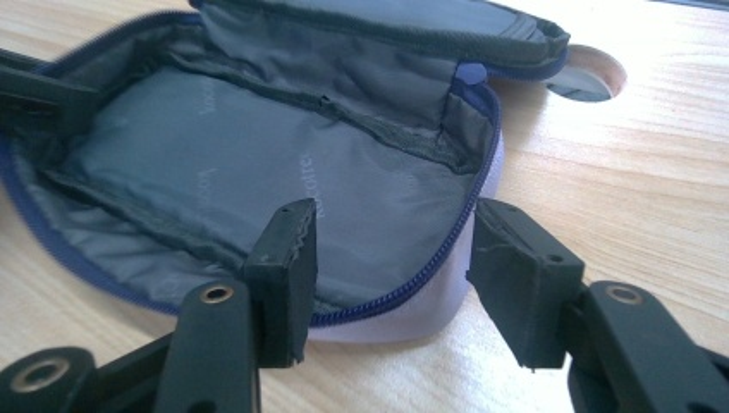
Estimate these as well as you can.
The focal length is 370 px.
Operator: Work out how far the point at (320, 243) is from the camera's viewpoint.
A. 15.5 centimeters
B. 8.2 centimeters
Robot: A.
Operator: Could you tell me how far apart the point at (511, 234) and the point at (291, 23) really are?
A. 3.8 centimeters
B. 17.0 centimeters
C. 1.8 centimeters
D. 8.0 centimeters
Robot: B.
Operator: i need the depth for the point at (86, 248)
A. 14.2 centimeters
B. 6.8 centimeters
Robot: A.
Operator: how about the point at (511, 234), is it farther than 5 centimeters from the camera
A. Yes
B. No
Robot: A.
